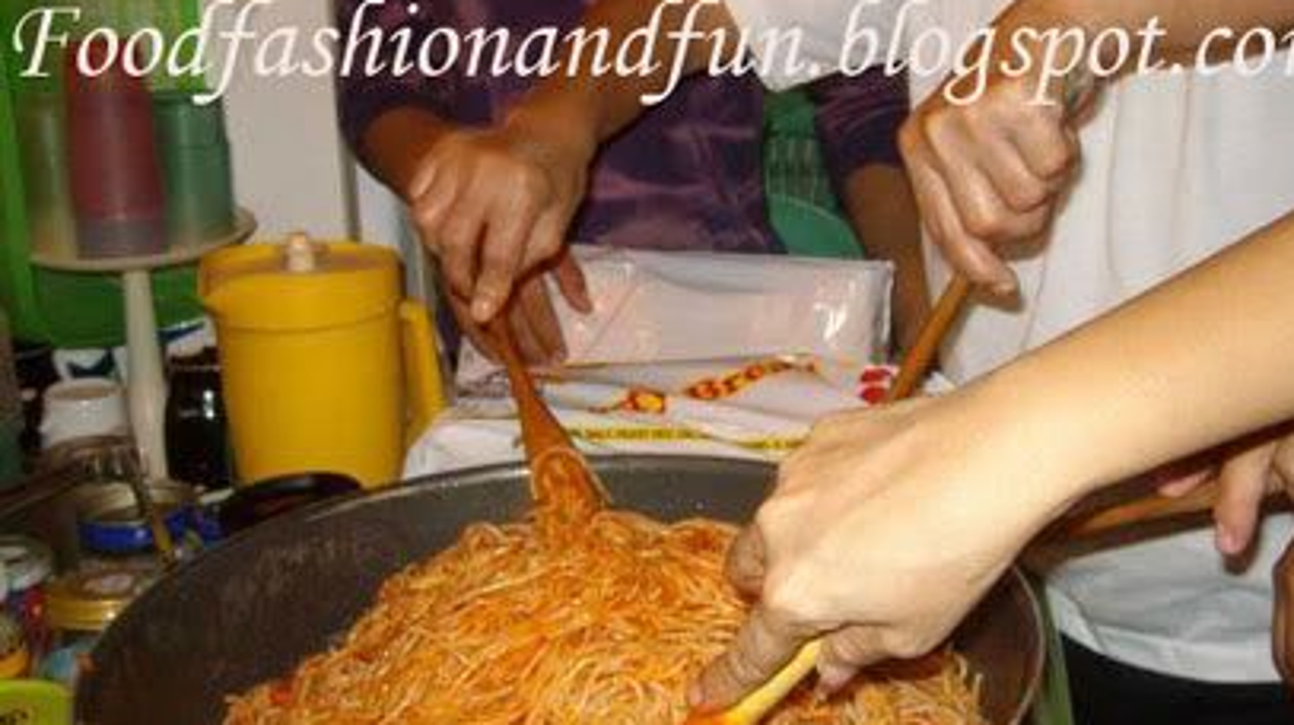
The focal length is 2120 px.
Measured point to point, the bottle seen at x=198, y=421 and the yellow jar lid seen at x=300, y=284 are 0.2 meters apart.
